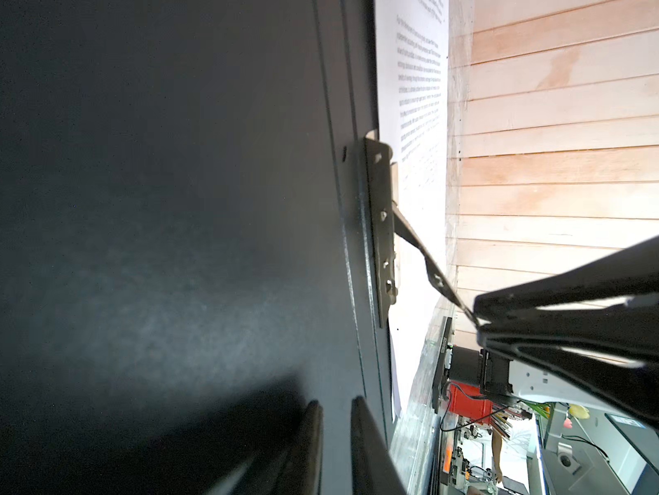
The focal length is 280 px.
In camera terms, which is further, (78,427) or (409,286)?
(409,286)

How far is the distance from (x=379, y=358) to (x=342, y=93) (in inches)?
5.10

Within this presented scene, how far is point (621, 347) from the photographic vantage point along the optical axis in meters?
0.08

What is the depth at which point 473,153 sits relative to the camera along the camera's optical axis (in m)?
0.68

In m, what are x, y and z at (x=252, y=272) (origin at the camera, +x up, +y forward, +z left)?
(-0.006, 0.067, 0.018)

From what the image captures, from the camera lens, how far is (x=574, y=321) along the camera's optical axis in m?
0.10

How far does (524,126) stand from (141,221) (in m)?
0.78

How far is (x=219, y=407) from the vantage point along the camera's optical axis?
6.1 centimetres

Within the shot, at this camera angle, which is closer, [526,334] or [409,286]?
[526,334]

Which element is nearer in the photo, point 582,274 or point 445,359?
point 582,274

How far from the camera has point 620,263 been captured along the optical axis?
0.317ft

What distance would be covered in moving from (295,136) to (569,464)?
117.3 centimetres

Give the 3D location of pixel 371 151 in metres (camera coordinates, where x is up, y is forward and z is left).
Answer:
(0.037, 0.117, -0.018)

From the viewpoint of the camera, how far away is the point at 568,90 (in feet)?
1.85

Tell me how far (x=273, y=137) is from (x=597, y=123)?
2.563 ft

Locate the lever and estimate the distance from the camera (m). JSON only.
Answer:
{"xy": [431, 265], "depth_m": 0.134}

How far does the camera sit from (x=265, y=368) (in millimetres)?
73

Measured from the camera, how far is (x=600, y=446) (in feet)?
2.47
